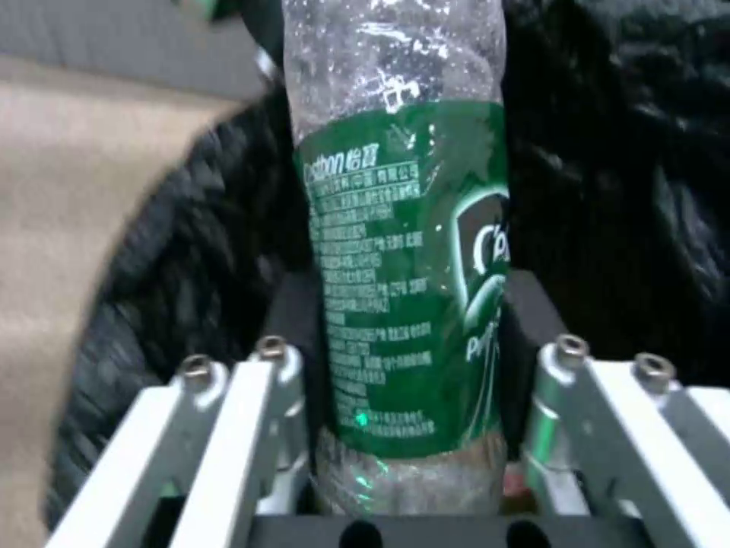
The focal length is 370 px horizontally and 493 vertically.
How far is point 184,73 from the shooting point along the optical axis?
61.8cm

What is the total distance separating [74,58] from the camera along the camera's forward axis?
1.950ft

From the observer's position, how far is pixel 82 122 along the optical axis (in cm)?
56.2

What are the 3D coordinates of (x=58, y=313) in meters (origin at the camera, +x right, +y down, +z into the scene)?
(-0.361, 0.035, 0.428)

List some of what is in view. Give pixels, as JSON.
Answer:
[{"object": "bottle", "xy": [403, 251]}]

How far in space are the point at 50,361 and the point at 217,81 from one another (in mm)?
403

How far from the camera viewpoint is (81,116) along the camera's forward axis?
566 mm

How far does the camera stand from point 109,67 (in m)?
0.606

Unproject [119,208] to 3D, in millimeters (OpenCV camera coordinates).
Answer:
(-342, -67, 507)

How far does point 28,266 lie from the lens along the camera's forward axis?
1.464ft

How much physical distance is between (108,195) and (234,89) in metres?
0.244

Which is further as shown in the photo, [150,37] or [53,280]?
[150,37]

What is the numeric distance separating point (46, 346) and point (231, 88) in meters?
0.401

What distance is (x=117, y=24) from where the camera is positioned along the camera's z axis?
0.561 m

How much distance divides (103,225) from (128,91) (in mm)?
218

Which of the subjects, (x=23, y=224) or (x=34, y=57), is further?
(x=34, y=57)

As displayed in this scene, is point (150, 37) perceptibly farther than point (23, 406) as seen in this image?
Yes

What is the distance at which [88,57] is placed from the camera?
593 mm
